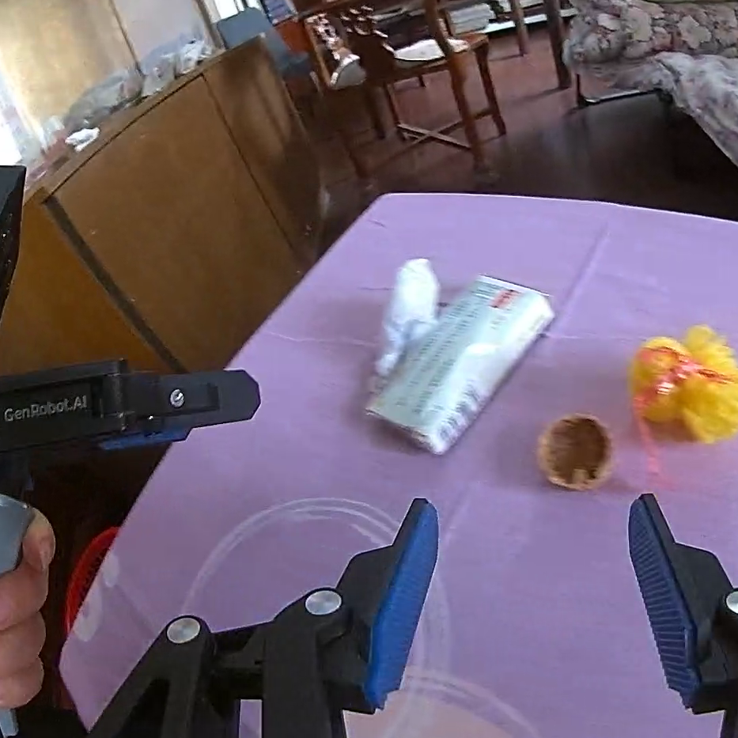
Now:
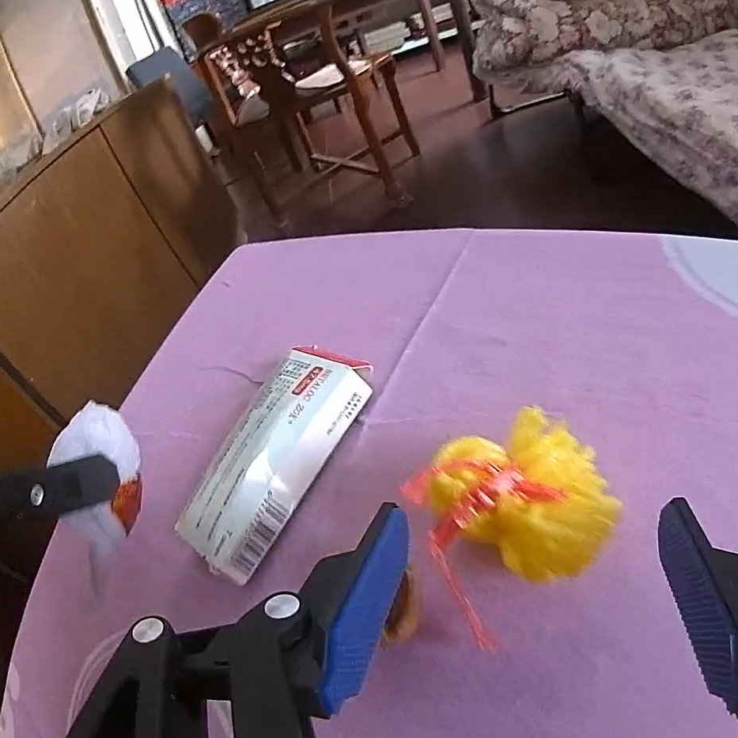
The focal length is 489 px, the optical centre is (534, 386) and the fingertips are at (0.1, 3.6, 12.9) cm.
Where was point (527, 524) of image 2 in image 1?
[705, 396]
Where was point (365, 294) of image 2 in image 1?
[531, 243]
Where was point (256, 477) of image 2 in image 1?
[462, 366]
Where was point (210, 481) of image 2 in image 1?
[411, 369]
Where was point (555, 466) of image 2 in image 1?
[722, 362]
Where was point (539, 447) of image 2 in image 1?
[710, 349]
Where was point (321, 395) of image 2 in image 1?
[517, 310]
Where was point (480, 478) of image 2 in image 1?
[679, 360]
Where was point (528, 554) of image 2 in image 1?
[703, 418]
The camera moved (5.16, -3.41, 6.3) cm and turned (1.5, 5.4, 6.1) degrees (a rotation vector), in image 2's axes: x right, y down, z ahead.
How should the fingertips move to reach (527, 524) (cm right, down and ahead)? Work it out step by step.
Same point in image 1: (705, 396)
Lens distortion: small
Corrected for the turn = (705, 396) rotated by (-1.5, -5.4, -6.1) degrees = (656, 393)
Parallax in y = 393 - 524 = -131 px
Pixels from centre = 393 - 386 = 7 px
Depth = (focal length × move down - pixels from centre × move ahead) / parallax = (489 × (-3.41) - 7 × 6.3) / (-131) = (-1667.49 - 44.1) / (-131) = -1711.59 / (-131) = 13.1 cm
Right of the camera = (x - centre x) × depth / focal length = (527 - 534) × 13.1 / 489 = -0.2 cm
Down from the camera = (y - centre y) × depth / focal length = (524 - 386) × 13.1 / 489 = 3.7 cm
From the fingertips = (right, down, depth) - fingertips = (-0.2, 3.7, 13.1) - (0.1, 3.6, 12.9) = (-0.3, 0.1, 0.2) cm
Would closing now pinch that exact spot? yes
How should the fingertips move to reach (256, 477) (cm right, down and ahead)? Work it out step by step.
Same point in image 1: (462, 366)
Lens distortion: too large to triangulate
Depth by eye ≈ 16.4 cm
Right of the camera ≈ -10.7 cm
Down from the camera ≈ 3.5 cm
From the fingertips = (right, down, depth) - fingertips = (-10.7, 3.5, 16.4) - (0.1, 3.6, 12.9) = (-10.8, -0.1, 3.5) cm
Would closing now pinch that exact spot? no
